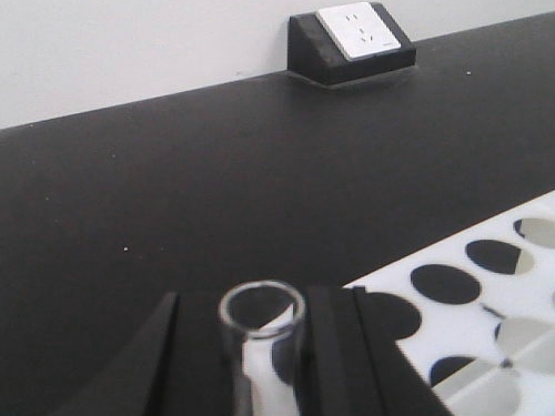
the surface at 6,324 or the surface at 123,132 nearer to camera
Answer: surface at 6,324
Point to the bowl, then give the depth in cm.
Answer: not in this picture
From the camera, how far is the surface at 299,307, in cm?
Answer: 10.5
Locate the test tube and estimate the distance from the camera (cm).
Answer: 244,389, 9.9 cm
